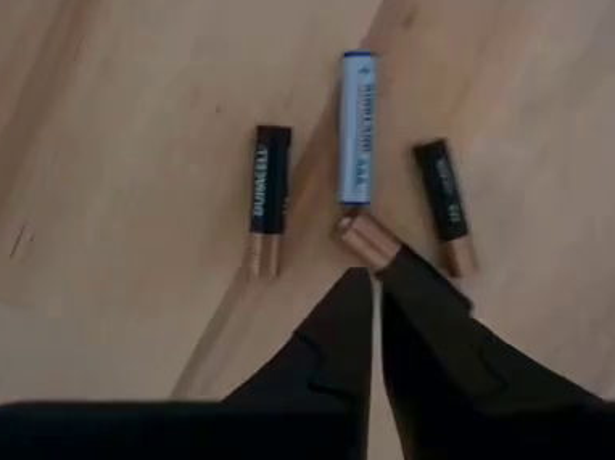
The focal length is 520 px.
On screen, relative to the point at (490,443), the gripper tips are higher.
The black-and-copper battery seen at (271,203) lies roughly 4.9 centimetres from the fingertips.
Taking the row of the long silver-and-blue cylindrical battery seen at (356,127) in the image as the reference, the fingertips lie below it.
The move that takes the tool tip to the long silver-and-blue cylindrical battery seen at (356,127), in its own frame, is 0.1 centimetres left, 2.5 centimetres up and 4.8 centimetres forward.
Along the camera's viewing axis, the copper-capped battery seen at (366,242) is 15.0 centimetres out.
